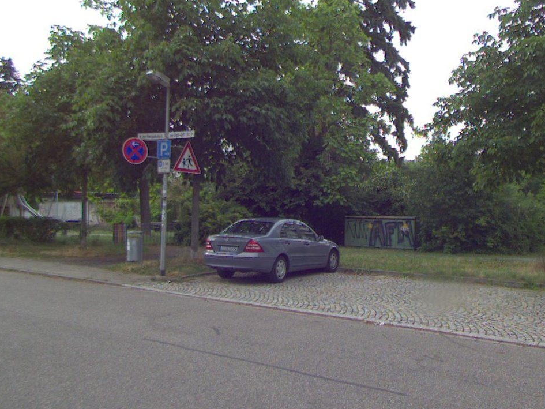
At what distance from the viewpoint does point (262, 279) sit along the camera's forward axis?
12876 mm

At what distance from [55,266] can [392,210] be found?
1622 cm

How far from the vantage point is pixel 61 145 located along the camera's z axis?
18.8 m

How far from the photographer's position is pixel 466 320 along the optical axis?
857cm

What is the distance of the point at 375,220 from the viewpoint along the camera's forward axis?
25.1 meters

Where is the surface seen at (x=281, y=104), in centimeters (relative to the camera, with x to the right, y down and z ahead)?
(25, -252, 1489)

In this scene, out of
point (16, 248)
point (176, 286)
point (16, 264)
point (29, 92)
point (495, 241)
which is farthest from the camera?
point (495, 241)

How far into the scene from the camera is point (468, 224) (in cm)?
2224

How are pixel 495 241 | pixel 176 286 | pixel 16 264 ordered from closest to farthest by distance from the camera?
pixel 176 286
pixel 16 264
pixel 495 241

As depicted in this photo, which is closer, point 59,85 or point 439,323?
point 439,323

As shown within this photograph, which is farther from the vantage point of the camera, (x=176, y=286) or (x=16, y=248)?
(x=16, y=248)

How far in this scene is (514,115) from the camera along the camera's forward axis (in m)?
13.4

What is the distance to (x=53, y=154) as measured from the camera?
18751 millimetres

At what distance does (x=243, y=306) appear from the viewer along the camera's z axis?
9546mm

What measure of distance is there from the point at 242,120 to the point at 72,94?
198 inches

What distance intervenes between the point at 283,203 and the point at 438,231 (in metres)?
6.92

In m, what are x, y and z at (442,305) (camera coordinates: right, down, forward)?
(2.97, 1.69, 9.78)

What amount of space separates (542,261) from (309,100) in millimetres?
7436

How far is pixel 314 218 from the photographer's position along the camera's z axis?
26994 millimetres

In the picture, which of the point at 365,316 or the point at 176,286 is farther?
the point at 176,286

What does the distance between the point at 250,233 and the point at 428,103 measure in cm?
648

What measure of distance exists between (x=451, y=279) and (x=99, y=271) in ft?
27.6

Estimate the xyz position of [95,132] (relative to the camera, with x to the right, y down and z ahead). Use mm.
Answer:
(-4943, -1932, 16084)
